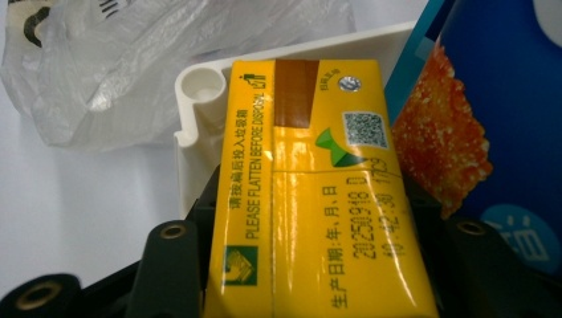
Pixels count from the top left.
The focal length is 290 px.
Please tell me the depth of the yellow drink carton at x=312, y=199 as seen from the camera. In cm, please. Approximately 6.9cm.
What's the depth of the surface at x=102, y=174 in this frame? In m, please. The depth is 0.177m.
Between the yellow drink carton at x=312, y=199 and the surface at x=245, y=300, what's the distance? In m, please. Just about 0.026m.
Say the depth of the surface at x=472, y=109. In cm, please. 7.4cm or so.
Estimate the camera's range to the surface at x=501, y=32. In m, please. Depth: 0.067m.
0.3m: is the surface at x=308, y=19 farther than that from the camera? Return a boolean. False
